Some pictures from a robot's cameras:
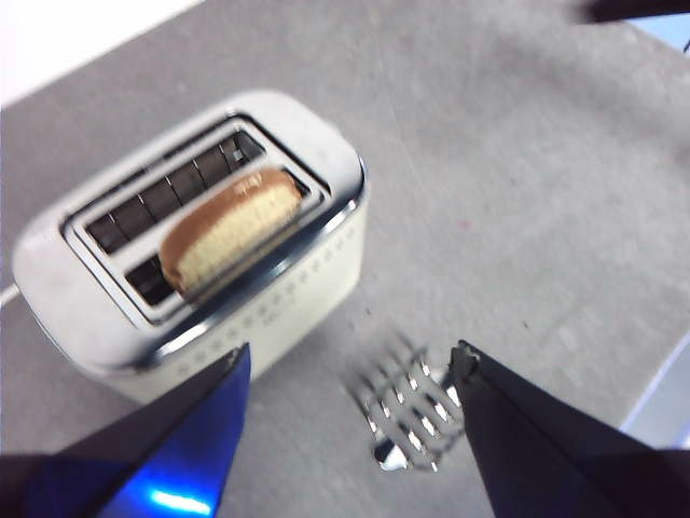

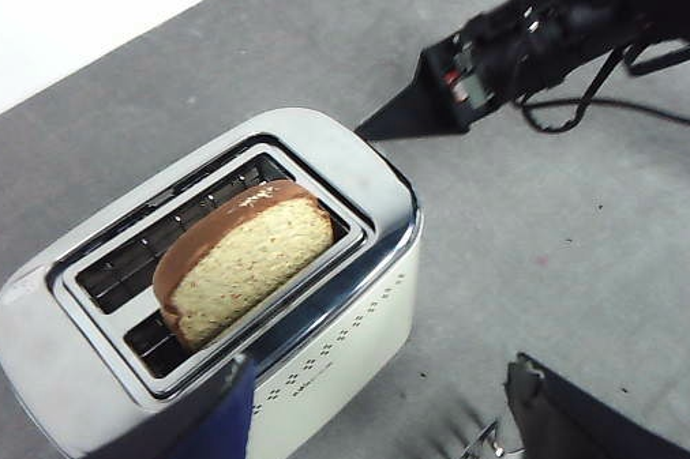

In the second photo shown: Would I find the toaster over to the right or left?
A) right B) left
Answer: B) left
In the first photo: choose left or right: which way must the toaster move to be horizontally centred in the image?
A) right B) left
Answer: A) right
